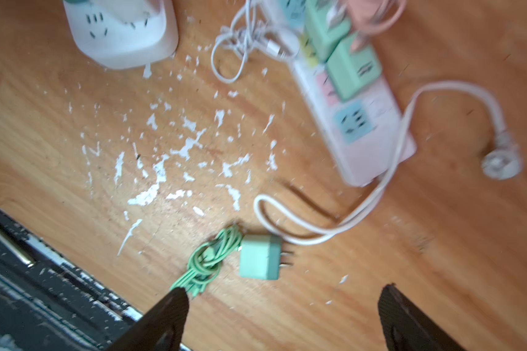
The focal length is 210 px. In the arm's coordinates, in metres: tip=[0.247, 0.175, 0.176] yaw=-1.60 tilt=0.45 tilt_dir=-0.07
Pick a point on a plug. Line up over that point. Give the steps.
Plug: at (261, 252)
Going straight down, the gripper lands at: (278, 219)
Error right in the picture ≈ -0.020 m
Error up in the picture ≈ -0.030 m
Picture right, in the arm's axes = (cos(yaw), sin(yaw)) = (cos(-1.60), sin(-1.60)) = (-0.029, -1.000)
Picture up, in the arm's axes = (-sin(yaw), cos(yaw)) = (1.000, -0.029)
Move = error right · picture right + error up · picture up = -0.020 · (-0.029, -1.000) + (-0.030) · (1.000, -0.029) = (-0.029, 0.021) m
Target = tip + move = (0.247, 0.175) + (-0.029, 0.021) = (0.218, 0.196) m
Distance to move = √((-0.029)² + 0.021²) = 0.036 m
Lined up before the move (within 0.02 m)? 0.036 ≥ 0.02, so no
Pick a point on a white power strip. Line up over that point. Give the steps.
White power strip: at (361, 147)
Going straight down, the gripper lands at: (278, 219)
Error right in the picture ≈ 0.090 m
Error up in the picture ≈ 0.079 m
Picture right, in the arm's axes = (cos(yaw), sin(yaw)) = (cos(-1.60), sin(-1.60)) = (-0.029, -1.000)
Picture up, in the arm's axes = (-sin(yaw), cos(yaw)) = (1.000, -0.029)
Move = error right · picture right + error up · picture up = 0.090 · (-0.029, -1.000) + 0.079 · (1.000, -0.029) = (0.076, -0.092) m
Target = tip + move = (0.247, 0.175) + (0.076, -0.092) = (0.323, 0.083) m
Distance to move = √(0.076² + (-0.092)²) = 0.119 m
Lined up before the move (within 0.02 m)? 0.119 ≥ 0.02, so no
